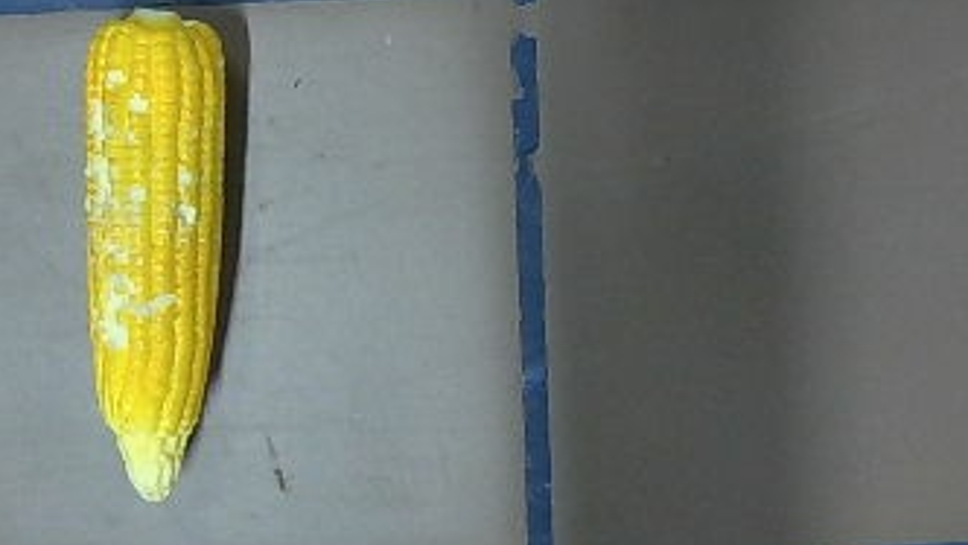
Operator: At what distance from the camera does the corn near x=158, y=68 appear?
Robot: About 18 inches.
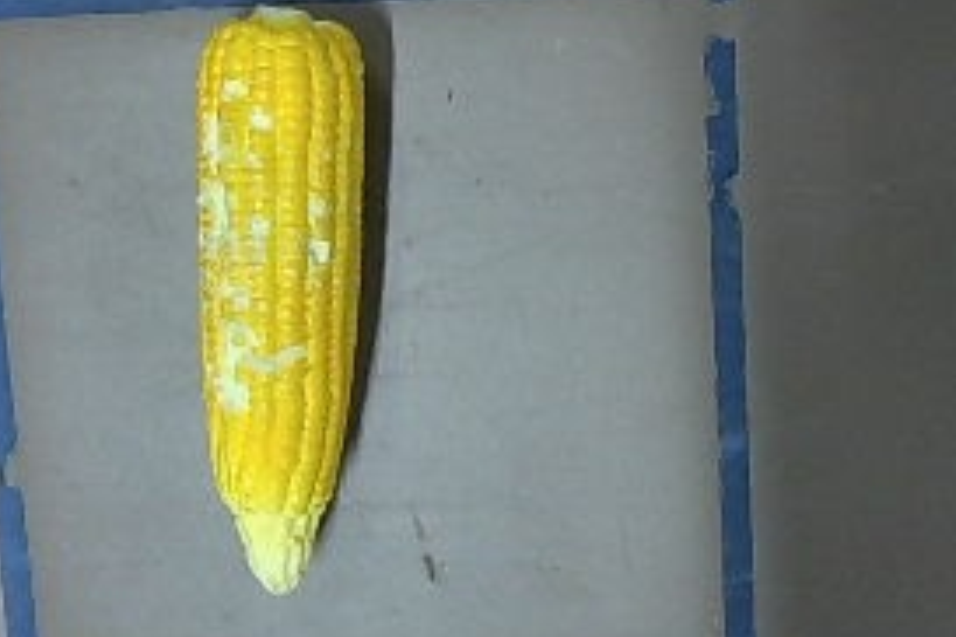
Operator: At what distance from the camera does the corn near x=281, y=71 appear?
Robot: About 18 inches.
